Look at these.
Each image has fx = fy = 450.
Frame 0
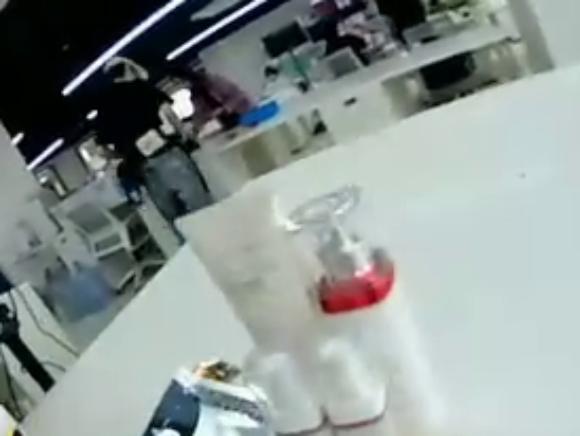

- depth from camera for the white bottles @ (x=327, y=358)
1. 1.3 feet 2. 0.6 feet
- 2
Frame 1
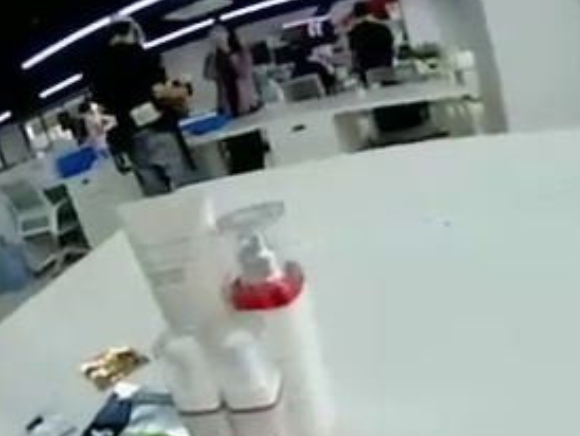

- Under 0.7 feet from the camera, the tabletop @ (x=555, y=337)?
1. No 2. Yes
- 1
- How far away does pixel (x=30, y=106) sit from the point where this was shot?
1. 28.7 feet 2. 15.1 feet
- 2
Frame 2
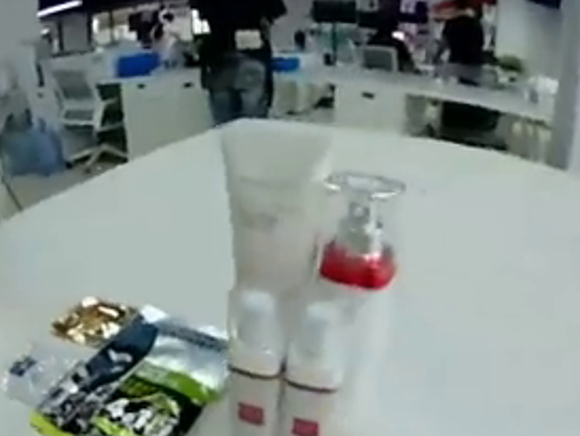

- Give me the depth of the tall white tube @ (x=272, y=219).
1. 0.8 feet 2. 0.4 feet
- 1
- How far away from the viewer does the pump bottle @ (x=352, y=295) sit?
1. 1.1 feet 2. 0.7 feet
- 2
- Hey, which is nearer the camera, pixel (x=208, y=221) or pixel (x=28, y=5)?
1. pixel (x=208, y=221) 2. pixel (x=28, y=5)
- 1
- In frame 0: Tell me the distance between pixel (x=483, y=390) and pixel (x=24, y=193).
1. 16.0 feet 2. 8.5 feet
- 1
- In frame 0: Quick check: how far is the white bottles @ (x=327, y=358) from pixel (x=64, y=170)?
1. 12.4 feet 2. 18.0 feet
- 2
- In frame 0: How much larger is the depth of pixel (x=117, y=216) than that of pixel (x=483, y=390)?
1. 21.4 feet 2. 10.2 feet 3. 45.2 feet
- 2
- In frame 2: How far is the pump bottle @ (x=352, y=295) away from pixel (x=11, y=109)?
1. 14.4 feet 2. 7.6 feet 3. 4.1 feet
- 1
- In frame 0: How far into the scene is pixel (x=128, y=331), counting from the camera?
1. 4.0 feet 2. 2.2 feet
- 2
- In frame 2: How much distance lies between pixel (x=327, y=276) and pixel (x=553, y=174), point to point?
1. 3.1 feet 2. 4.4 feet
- 1
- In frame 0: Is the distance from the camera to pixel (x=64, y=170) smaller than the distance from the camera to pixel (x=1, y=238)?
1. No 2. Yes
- 1
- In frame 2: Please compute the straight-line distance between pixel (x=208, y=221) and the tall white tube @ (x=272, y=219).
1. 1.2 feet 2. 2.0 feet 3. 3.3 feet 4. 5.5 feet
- 1
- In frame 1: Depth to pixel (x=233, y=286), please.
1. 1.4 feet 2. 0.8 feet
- 2
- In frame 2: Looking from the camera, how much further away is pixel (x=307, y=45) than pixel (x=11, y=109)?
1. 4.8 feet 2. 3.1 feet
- 1
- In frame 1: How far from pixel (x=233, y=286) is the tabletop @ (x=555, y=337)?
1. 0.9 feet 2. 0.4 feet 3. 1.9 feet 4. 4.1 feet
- 1
